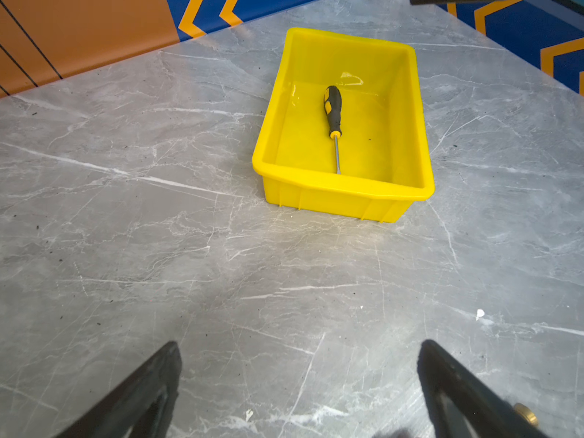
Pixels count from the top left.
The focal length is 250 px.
**Question:** Estimate the distance between the camera and the spot at 330,275.
A. 0.385 m B. 0.266 m C. 0.558 m D. 0.808 m
**Answer:** B

**Question:** distance from camera to the spot at 338,375?
A. 0.077 m B. 0.132 m C. 0.226 m D. 0.386 m
**Answer:** C

**Question:** Report the depth value at the spot at 177,141.
A. 0.547 m B. 0.871 m C. 0.344 m
**Answer:** C

**Question:** Tell me if the spot at 407,288 is farther away than the spot at 365,96.
A. No B. Yes
**Answer:** A

**Question:** Work out how far the spot at 289,294 is from the camera's viewpoint.
A. 0.500 m B. 0.257 m
**Answer:** B

**Question:** Estimate depth: the spot at 25,324.
A. 0.241 m B. 0.509 m C. 1.072 m D. 0.115 m
**Answer:** A

**Question:** Next, the distance between the spot at 365,96 and the spot at 330,275.
A. 0.482 m B. 0.282 m
**Answer:** B

